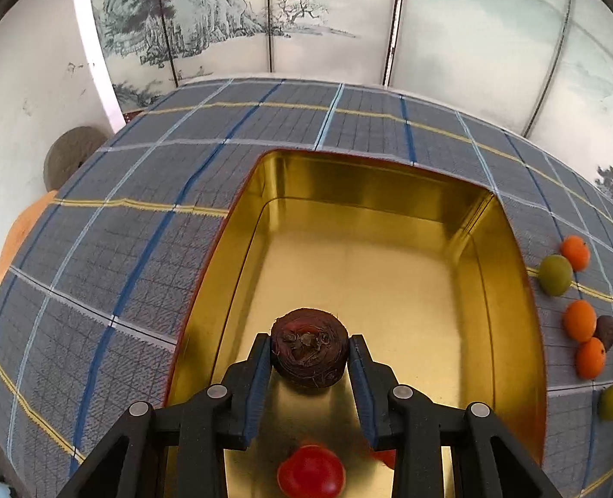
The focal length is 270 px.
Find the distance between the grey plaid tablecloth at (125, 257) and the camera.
Its depth is about 0.180 m.

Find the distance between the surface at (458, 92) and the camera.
Its depth is about 0.597 m.

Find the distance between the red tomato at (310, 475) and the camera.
Its depth is about 0.082 m.

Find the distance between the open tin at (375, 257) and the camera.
Its depth is about 0.181 m.

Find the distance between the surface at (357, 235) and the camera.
Its depth is about 0.191 m.

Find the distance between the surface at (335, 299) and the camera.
Its depth is about 0.163 m.

